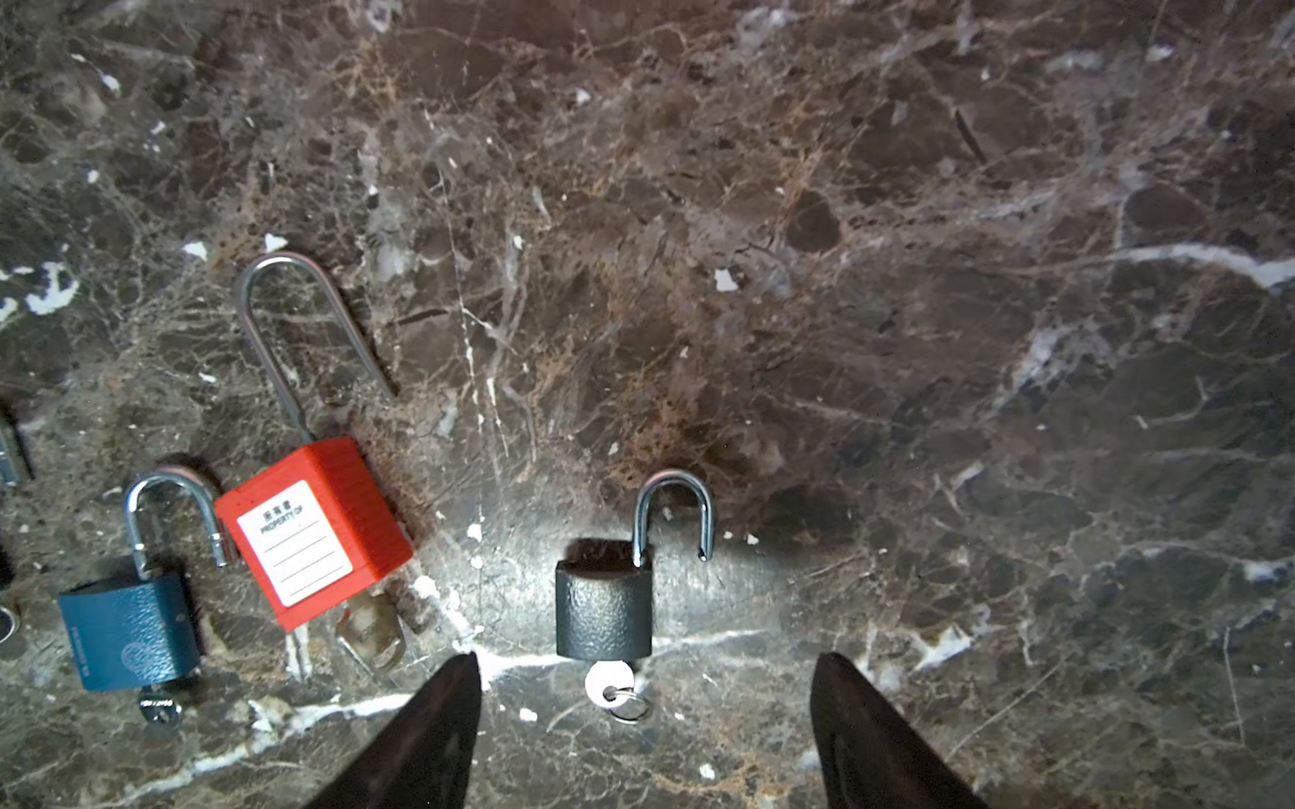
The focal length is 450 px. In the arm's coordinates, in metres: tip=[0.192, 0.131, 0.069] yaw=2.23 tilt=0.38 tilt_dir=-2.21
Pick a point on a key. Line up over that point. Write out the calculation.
Key: pixel (608, 683)
Spot straight below the gripper: (655, 563)
Offset right in the picture ≈ -0.017 m
Offset up in the picture ≈ -0.043 m
Picture right, in the arm's axes = (cos(yaw), sin(yaw)) = (cos(2.23), sin(2.23)) = (-0.612, 0.790)
Picture up, in the arm's axes = (-sin(yaw), cos(yaw)) = (-0.790, -0.612)
Move = offset right × picture right + offset up × picture up = -0.017 × (-0.612, 0.790) + (-0.043) × (-0.790, -0.612) = (0.044, 0.013) m
Goal = tip + move = (0.192, 0.131) + (0.044, 0.013) = (0.236, 0.144) m
Distance to move = √(0.044² + 0.013²) = 0.046 m
Lined up to begin with (within 0.02 m)? 0.046 ≥ 0.02, so no
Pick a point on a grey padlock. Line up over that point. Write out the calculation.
Grey padlock: pixel (604, 609)
Spot straight below the gripper: (655, 563)
Offset right in the picture ≈ -0.015 m
Offset up in the picture ≈ -0.011 m
Picture right, in the arm's axes = (cos(yaw), sin(yaw)) = (cos(2.23), sin(2.23)) = (-0.612, 0.790)
Picture up, in the arm's axes = (-sin(yaw), cos(yaw)) = (-0.790, -0.612)
Move = offset right × picture right + offset up × picture up = -0.015 × (-0.612, 0.790) + (-0.011) × (-0.790, -0.612) = (0.018, -0.005) m
Goal = tip + move = (0.192, 0.131) + (0.018, -0.005) = (0.210, 0.126) m
Distance to move = √(0.018² + (-0.005)²) = 0.019 m
Lined up to begin with (within 0.02 m)? 0.019 < 0.02, so yes
